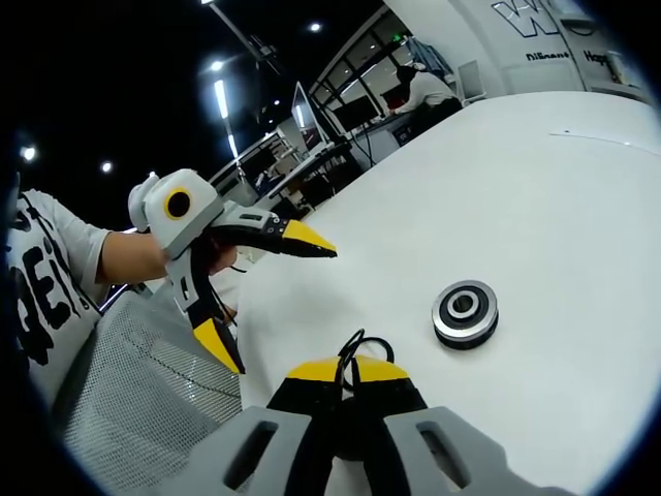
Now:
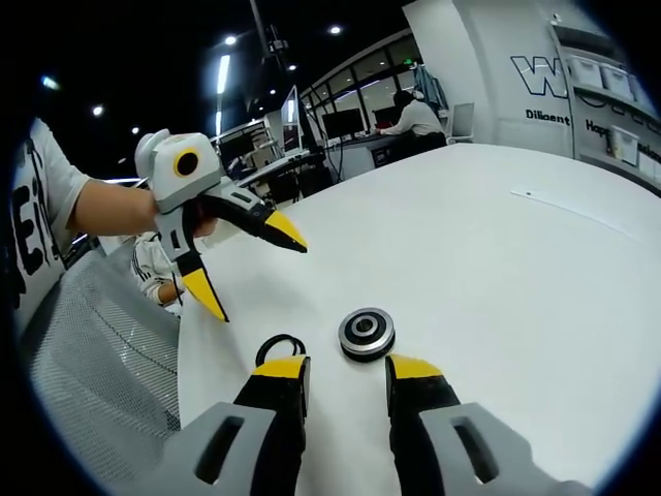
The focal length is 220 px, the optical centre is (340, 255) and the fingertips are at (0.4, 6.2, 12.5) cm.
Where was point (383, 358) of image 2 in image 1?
[488, 342]
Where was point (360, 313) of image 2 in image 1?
[454, 289]
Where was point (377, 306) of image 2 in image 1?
[469, 279]
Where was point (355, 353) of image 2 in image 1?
[456, 340]
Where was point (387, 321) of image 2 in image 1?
[489, 295]
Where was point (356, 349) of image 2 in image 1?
[457, 335]
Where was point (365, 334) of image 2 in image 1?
[465, 315]
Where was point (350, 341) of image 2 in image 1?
[449, 326]
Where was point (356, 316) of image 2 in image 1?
[450, 294]
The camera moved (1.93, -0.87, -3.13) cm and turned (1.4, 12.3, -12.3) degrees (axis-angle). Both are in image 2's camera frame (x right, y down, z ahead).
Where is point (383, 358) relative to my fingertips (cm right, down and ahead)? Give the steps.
Same point in image 1: (488, 342)
Lens distortion: too large to triangulate
Estimated depth ≈ 14.6 cm
Right of the camera ≈ 3.1 cm
Down from the camera ≈ 7.6 cm
From the fingertips = (right, down, depth) − fingertips = (3.1, 7.6, 14.6) − (0.4, 6.2, 12.5) = (2.7, 1.4, 2.1) cm
Would the fingertips close on that exact spot? no
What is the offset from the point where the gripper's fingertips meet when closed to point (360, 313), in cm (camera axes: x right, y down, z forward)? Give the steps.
Same point in image 1: (454, 289)
Lens distortion: too large to triangulate
Estimated depth ≈ 16.5 cm
Right of the camera ≈ 1.6 cm
Down from the camera ≈ 4.5 cm
From the fingertips = (right, down, depth) − fingertips = (1.6, 4.5, 16.5) − (0.4, 6.2, 12.5) = (1.2, -1.7, 4.0) cm
Would the fingertips close on that exact spot? no
